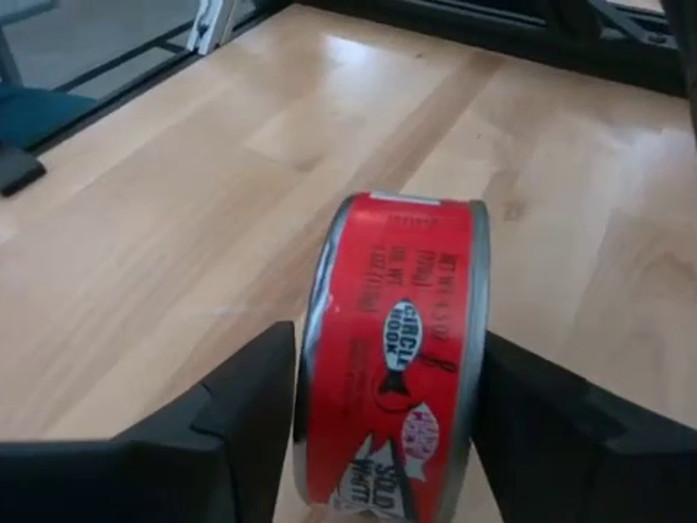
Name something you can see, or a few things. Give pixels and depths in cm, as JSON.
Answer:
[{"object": "red side wall", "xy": [366, 365], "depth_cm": 8.9}]

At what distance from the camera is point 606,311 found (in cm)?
19.3

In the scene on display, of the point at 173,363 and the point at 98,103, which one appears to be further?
the point at 98,103

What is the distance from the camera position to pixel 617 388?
17.1 centimetres

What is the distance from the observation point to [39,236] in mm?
213

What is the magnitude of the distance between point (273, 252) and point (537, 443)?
0.157 metres

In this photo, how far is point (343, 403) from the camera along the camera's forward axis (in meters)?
0.090

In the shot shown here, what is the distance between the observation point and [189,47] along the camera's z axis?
33.9 centimetres

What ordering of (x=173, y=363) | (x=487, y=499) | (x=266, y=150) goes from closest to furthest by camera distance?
(x=487, y=499) < (x=173, y=363) < (x=266, y=150)

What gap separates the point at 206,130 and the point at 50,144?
0.088 meters

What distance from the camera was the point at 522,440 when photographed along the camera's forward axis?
0.075m

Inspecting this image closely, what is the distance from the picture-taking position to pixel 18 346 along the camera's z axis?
17.4cm

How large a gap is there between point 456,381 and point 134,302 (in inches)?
5.85

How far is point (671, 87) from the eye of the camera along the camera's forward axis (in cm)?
30.3

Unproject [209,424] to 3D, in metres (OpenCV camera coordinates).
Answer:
(-0.018, 0.021, 0.060)

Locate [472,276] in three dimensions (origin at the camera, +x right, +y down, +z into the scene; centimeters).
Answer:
(2.4, 0.3, 9.4)

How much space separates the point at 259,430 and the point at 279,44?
0.343 metres

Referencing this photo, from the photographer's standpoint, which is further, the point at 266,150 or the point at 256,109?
the point at 256,109
